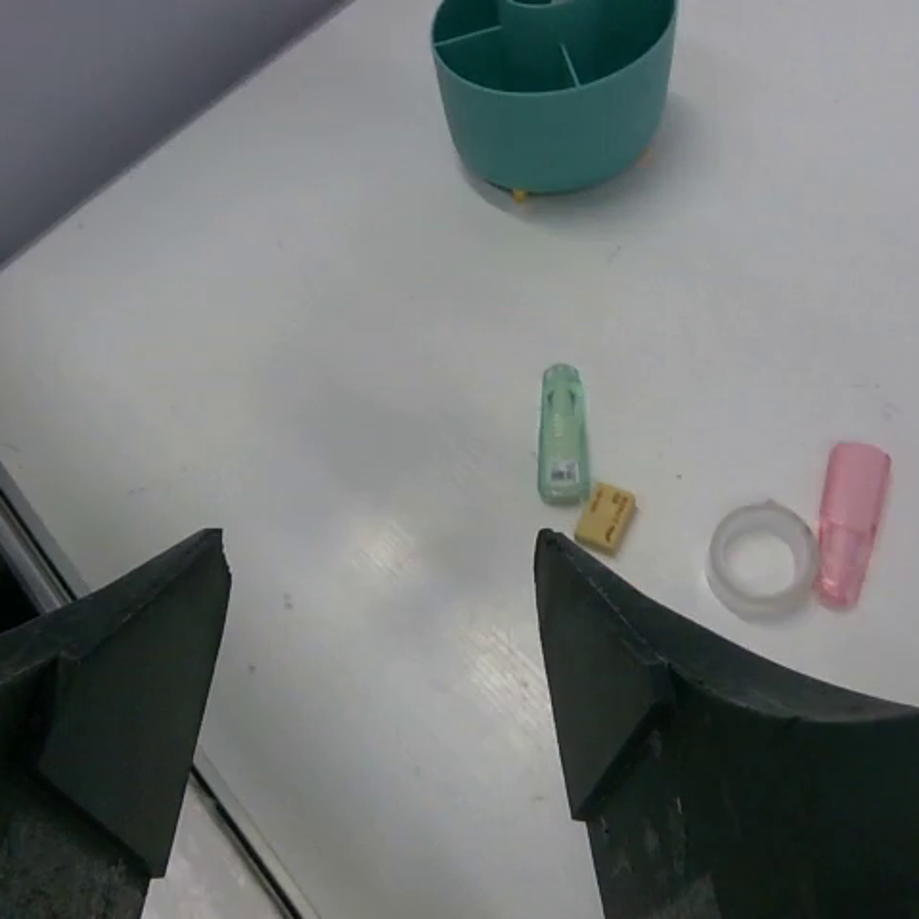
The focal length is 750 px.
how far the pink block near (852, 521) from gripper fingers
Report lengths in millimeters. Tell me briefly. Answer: 307 mm away.
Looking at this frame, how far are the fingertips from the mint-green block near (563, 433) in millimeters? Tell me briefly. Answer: Approximately 282 mm.
